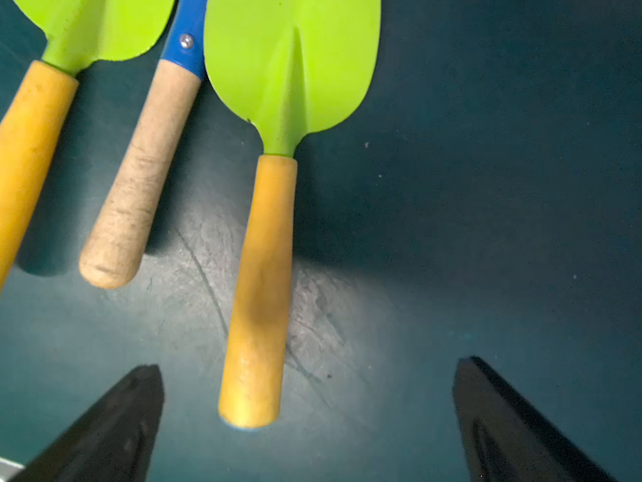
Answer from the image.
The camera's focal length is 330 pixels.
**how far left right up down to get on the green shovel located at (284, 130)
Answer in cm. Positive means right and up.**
[-0.9, 5.2]

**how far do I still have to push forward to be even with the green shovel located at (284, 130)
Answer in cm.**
7.8

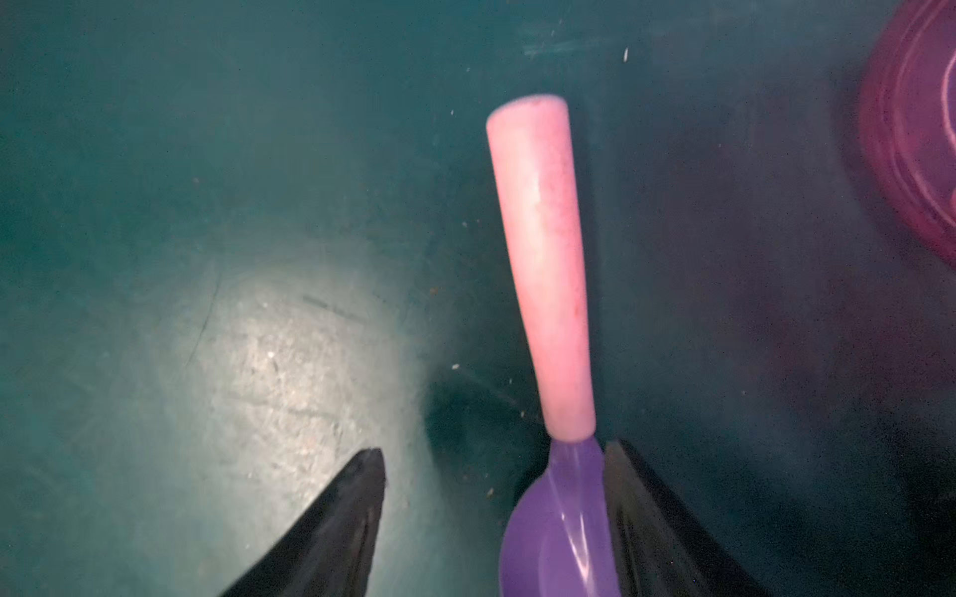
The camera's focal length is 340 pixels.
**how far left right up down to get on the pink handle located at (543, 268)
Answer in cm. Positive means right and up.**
[1.5, 4.7]

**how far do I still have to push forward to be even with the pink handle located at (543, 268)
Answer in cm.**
3.1

